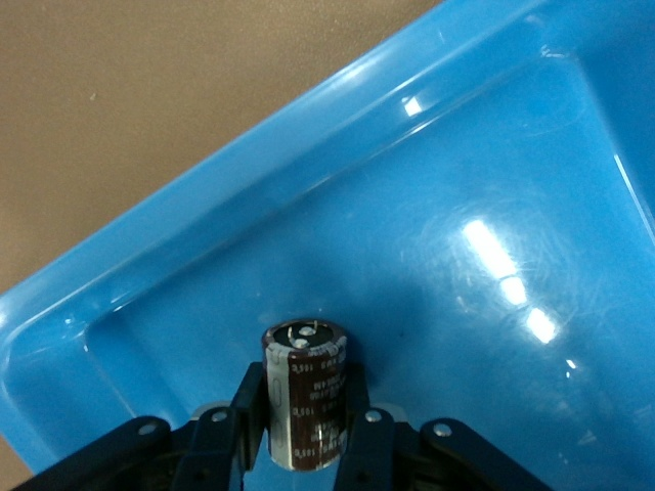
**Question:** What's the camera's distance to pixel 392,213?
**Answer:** ~142 mm.

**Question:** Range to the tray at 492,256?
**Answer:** ~142 mm.

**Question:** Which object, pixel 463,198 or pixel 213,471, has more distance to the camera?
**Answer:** Pixel 463,198.

